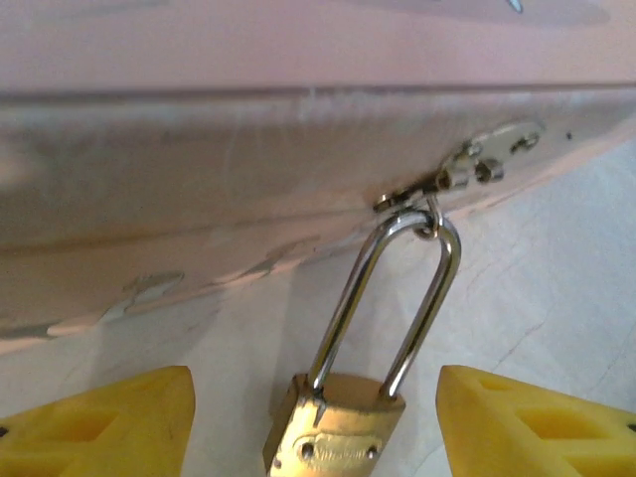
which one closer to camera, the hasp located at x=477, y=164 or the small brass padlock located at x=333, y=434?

The hasp

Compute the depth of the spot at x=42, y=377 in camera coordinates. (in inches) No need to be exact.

3 in

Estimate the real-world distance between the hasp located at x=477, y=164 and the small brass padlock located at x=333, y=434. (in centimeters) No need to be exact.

7 cm

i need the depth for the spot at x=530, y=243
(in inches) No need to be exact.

7 in

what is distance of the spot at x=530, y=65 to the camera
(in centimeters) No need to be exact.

6 cm

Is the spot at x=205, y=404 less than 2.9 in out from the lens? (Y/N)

N

